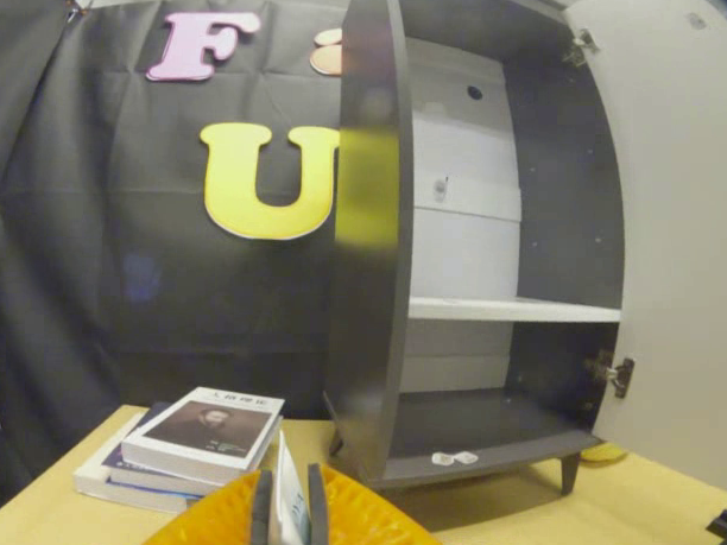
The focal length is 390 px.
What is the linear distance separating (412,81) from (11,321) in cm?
107.3

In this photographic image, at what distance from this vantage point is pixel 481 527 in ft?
1.341

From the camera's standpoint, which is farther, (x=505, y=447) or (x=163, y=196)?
(x=163, y=196)

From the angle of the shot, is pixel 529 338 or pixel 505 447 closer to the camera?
pixel 505 447

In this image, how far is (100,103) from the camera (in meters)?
0.705

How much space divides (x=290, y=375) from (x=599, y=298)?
25.85 inches

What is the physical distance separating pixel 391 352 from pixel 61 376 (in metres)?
0.782

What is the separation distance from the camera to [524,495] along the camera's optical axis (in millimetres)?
490

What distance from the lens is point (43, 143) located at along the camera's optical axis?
24.89 inches

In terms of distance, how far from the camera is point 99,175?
700 millimetres

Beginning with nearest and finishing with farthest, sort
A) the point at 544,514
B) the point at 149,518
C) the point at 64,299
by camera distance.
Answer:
1. the point at 149,518
2. the point at 544,514
3. the point at 64,299

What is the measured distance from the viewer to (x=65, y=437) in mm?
619

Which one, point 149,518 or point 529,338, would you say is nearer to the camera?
point 149,518

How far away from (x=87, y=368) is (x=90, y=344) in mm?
66

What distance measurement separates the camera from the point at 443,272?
70.2 centimetres

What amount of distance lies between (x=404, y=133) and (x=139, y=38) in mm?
986

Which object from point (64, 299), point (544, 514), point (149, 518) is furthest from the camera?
point (64, 299)

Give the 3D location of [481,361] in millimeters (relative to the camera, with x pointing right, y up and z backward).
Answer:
(237, -192, -702)

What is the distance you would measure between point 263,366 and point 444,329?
1.343ft

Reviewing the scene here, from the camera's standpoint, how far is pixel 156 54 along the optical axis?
2.524 ft

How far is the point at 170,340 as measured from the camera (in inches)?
29.13

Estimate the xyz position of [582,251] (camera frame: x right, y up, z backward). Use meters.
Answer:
(0.377, 0.045, -0.569)

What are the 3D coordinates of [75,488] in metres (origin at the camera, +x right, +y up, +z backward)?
(-0.401, -0.363, -0.344)
